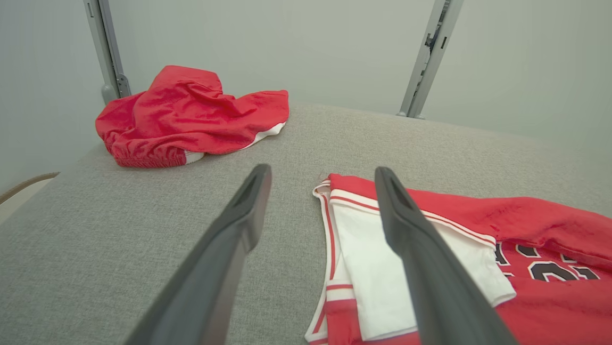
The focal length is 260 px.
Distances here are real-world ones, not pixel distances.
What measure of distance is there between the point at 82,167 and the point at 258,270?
0.26m

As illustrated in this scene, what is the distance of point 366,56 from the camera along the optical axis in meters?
0.80

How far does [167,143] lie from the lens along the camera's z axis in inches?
11.37

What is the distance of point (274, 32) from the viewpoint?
77.7 cm

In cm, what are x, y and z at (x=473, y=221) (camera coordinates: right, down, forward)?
(16.9, 4.9, 25.8)

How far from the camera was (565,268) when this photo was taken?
0.25 meters

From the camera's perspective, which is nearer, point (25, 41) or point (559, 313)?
point (559, 313)

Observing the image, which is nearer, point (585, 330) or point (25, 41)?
point (585, 330)

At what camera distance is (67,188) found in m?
0.28

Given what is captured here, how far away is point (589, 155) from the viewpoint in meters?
0.49

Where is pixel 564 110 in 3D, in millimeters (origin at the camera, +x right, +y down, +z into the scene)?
(904, -216, 837)

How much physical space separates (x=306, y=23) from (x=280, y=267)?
0.75 metres

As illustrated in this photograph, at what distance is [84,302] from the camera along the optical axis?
0.20 metres

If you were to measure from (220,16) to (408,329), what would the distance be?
0.88 metres

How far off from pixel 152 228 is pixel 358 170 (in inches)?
9.31

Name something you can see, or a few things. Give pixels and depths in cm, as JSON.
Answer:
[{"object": "wall", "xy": [294, 30], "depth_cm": 77.2}, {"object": "table cover", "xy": [108, 243], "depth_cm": 23.1}]

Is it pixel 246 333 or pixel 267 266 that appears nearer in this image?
pixel 246 333

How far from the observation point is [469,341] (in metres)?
0.05
